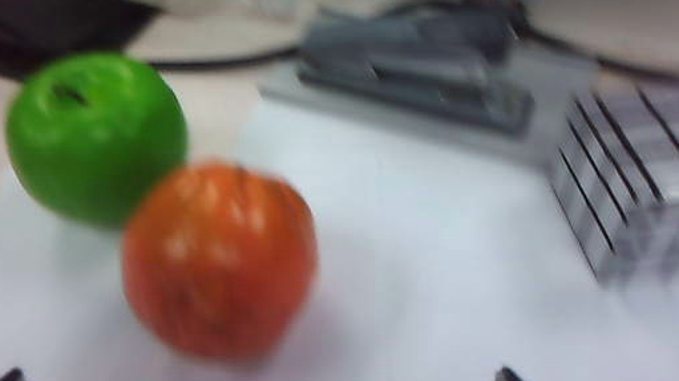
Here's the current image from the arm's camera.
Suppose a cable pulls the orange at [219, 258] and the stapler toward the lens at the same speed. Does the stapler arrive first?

No

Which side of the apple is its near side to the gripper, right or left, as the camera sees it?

Right

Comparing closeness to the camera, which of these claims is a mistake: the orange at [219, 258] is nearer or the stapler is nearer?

The stapler is nearer

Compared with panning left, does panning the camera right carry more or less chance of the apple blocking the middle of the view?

Less

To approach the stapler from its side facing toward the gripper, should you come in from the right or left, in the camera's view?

Left

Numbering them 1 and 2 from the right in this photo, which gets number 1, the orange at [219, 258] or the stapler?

The stapler

